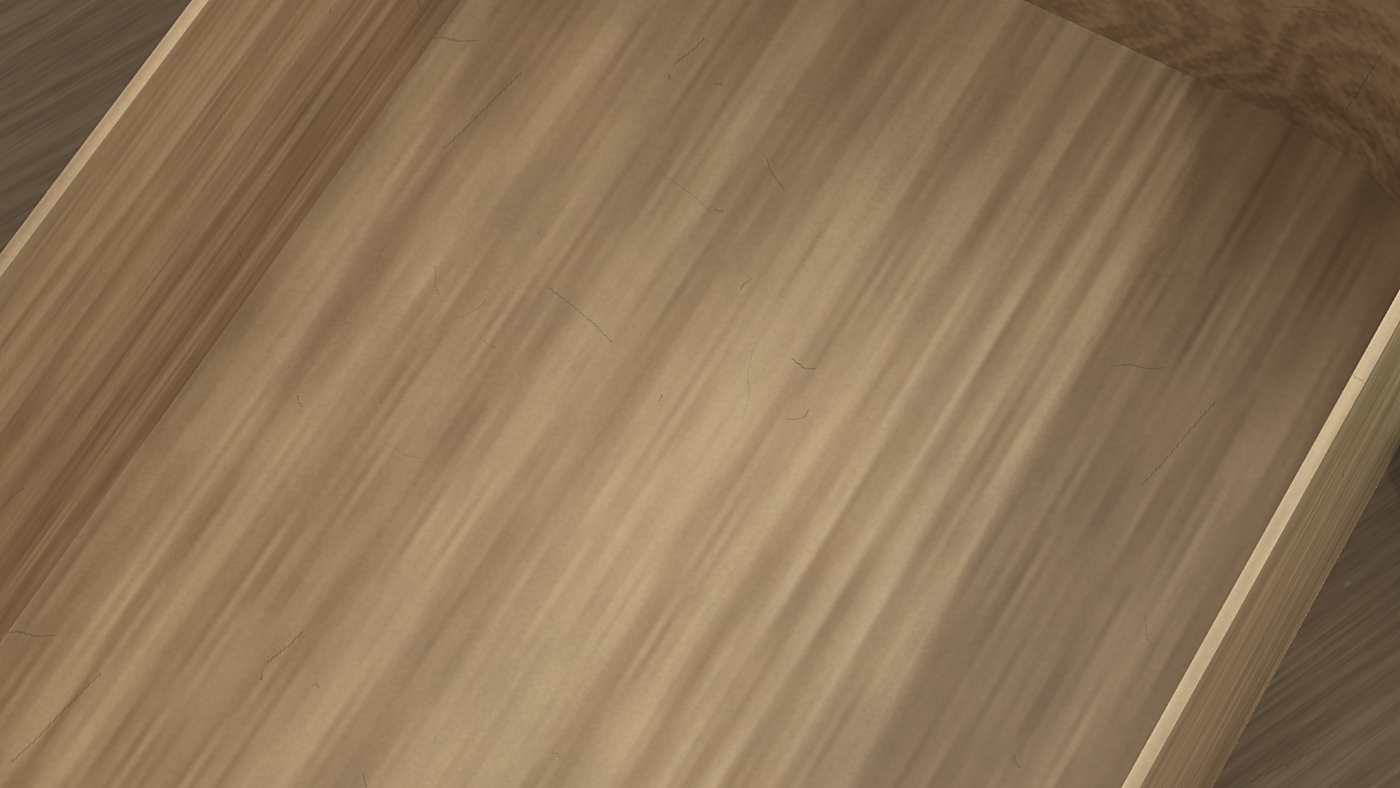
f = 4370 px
Estimate the distance from the camera to the surface at (x=91, y=176). Answer: 62.3 cm
Between the surface at (x=811, y=142) and the surface at (x=162, y=238), what's the distance? Answer: 11.9 cm
Checking: how far is the surface at (x=759, y=148) from my camera right now? Answer: 72.1 cm
Report the point-to-point distance between the surface at (x=759, y=148) and the surface at (x=1032, y=55). Answer: 5.0 cm
The surface at (x=231, y=25) — depth? Answer: 64.6 cm
What's the z-distance of the surface at (x=162, y=238) from the camera? Answer: 65.9 cm
